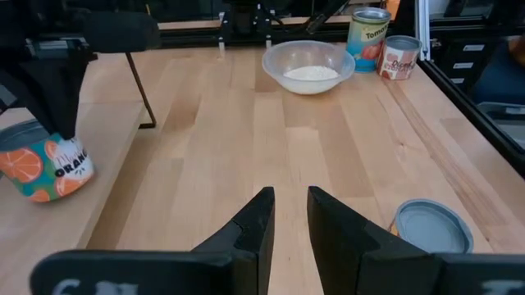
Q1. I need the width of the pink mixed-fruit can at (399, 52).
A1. 6.5 cm

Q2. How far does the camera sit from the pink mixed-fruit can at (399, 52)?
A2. 45.6 cm

